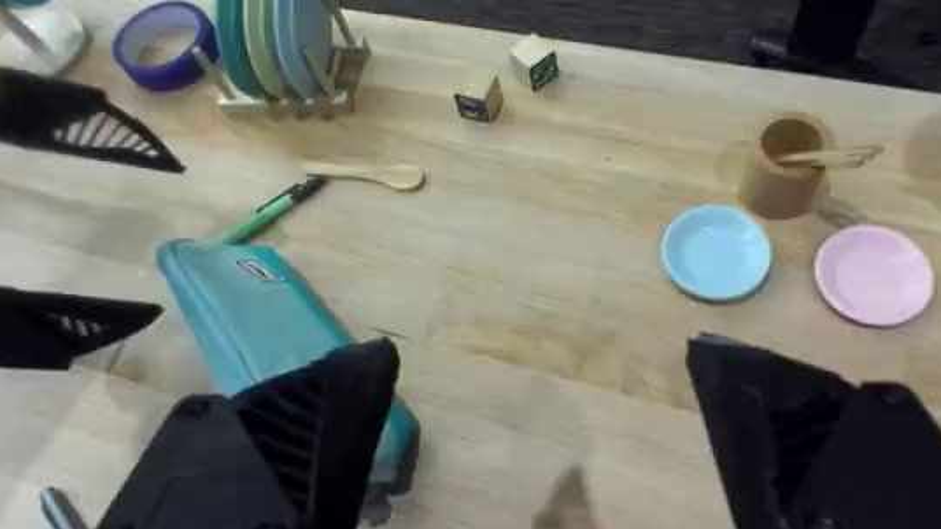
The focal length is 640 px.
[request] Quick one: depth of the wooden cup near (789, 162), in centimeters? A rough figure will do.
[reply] Looks like 46 cm.
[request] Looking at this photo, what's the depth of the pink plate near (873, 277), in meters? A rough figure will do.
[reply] It's 0.46 m away.
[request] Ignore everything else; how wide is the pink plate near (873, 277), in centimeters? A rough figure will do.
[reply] I'd put it at 8 cm.
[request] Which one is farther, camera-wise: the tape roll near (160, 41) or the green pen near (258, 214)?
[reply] The tape roll, I'd say.
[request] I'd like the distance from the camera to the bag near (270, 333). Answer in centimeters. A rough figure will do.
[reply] Looks like 42 cm.
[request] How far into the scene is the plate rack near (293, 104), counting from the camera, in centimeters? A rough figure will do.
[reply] The plate rack near (293, 104) sits about 58 cm away.
